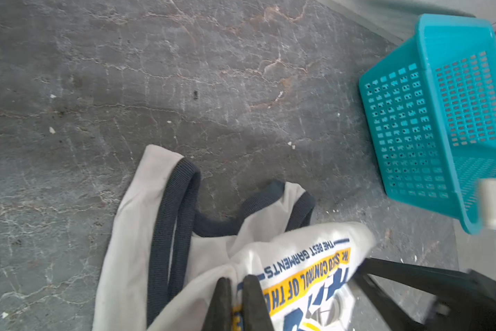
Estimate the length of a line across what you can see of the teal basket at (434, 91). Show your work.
Real size ~ 23.7 cm
Edges: (418, 23), (467, 232)
Size in the image = sqrt((467 - 418)**2 + (232 - 23)**2) = 215 px
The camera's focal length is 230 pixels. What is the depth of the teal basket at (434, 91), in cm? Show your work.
Distance from the camera = focal length * real size / size in the image = 230 * 23.7 / 215 = 25.4 cm
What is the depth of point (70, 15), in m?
0.19
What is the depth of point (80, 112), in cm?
18.3
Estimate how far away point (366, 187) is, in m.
0.36
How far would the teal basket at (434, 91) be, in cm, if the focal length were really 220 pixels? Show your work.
Distance from the camera = focal length * real size / size in the image = 220 * 23.7 / 215 = 24.3 cm
